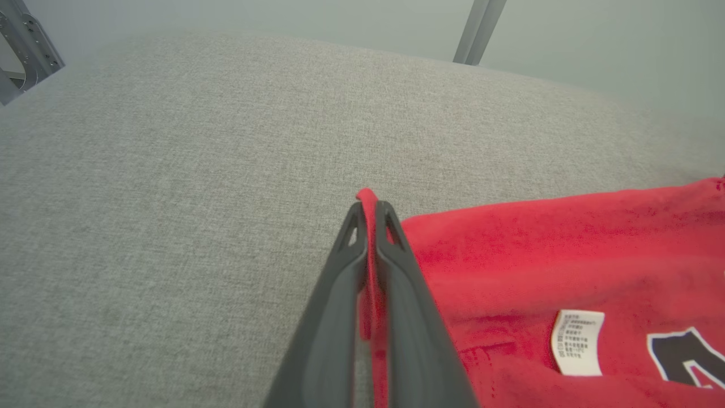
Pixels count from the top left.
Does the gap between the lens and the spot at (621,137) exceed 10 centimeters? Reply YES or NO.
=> YES
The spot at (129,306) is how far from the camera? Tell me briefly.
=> Depth: 11.7 centimeters.
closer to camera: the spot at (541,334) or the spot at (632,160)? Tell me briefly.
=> The spot at (541,334), it seems.
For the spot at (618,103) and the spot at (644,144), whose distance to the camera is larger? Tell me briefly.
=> It's the spot at (618,103).
